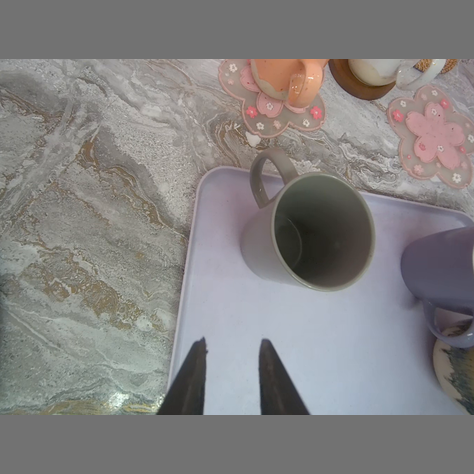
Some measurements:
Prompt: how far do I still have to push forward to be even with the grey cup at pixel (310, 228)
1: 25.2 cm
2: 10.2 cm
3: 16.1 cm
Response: 3

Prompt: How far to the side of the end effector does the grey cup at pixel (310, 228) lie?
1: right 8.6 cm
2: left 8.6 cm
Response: 1

